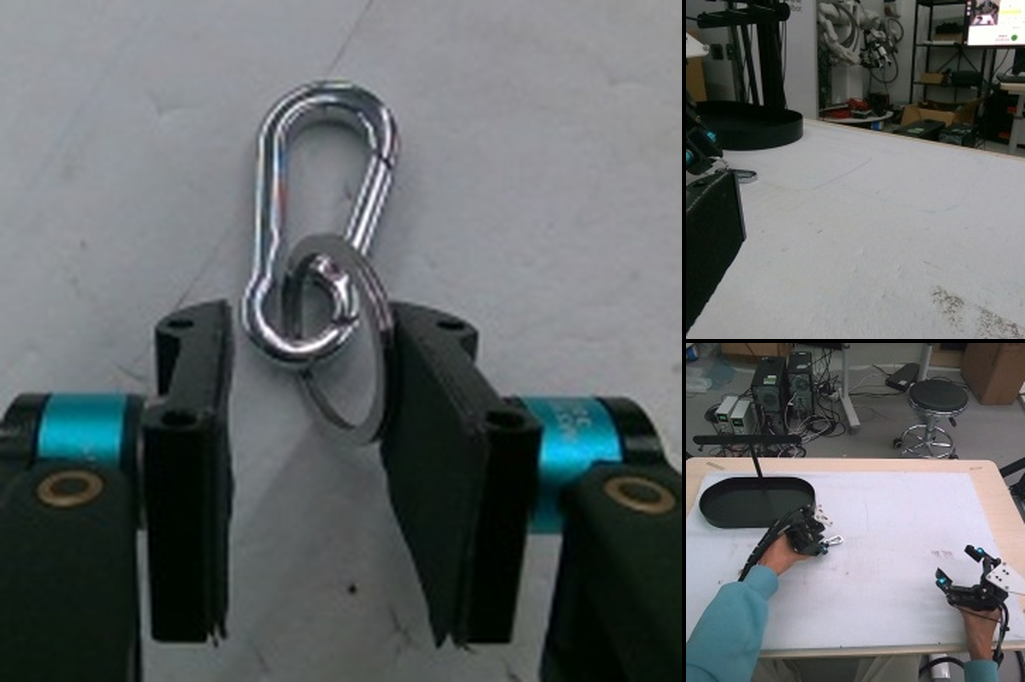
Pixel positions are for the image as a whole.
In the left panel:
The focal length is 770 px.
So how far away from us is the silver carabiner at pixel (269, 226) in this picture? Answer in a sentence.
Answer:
Seen from the camera, the silver carabiner at pixel (269, 226) lies at a depth of 12.4 centimeters.
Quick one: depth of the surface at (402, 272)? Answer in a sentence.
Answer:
Measured from the camera, the surface at (402, 272) is 12.6 centimeters away.
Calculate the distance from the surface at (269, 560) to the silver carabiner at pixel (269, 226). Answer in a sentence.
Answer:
The silver carabiner at pixel (269, 226) lies at a distance from the surface at (269, 560) of about 5.2 centimeters.
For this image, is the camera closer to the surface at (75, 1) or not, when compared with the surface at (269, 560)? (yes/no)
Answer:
no
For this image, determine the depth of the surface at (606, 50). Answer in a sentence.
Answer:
In camera coordinates, the surface at (606, 50) has a depth of 13.5 centimeters.
